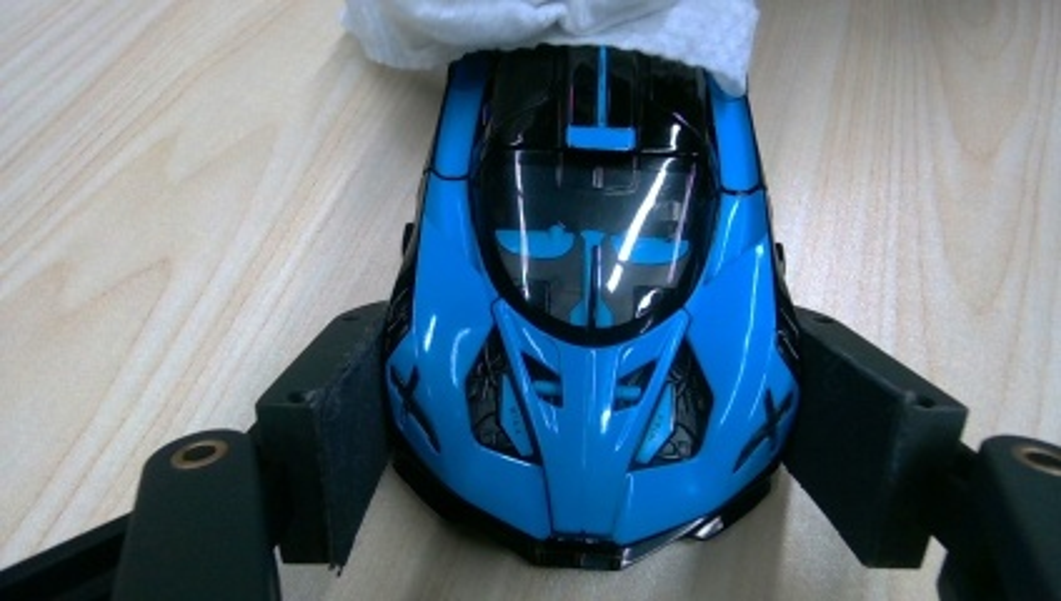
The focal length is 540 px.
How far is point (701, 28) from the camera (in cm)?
8.6
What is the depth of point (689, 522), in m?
0.073
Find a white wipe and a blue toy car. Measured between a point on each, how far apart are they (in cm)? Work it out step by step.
White wipe: at (419, 33), depth ~ 9.5 cm
Blue toy car: at (591, 359), depth ~ 7.5 cm
Difference across the image ~ 6.2 cm
Depth difference = 9.5 - 7.5 = 2.0 cm
Distance = sqrt(difference across the image**2 + depth difference**2) = sqrt(6.2**2 + 2.0**2) = 6.5 cm
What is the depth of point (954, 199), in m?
0.125
